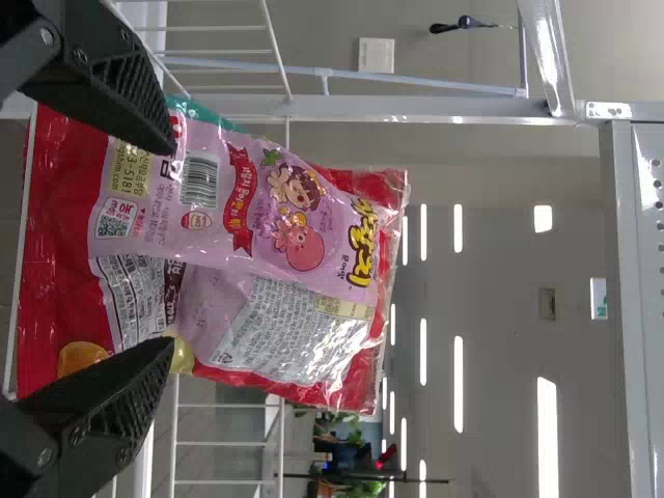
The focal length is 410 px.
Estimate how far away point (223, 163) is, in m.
0.212
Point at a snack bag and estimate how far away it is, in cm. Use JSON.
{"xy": [233, 208], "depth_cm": 20.3}
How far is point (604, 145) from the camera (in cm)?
30.9
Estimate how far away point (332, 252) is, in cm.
23.4
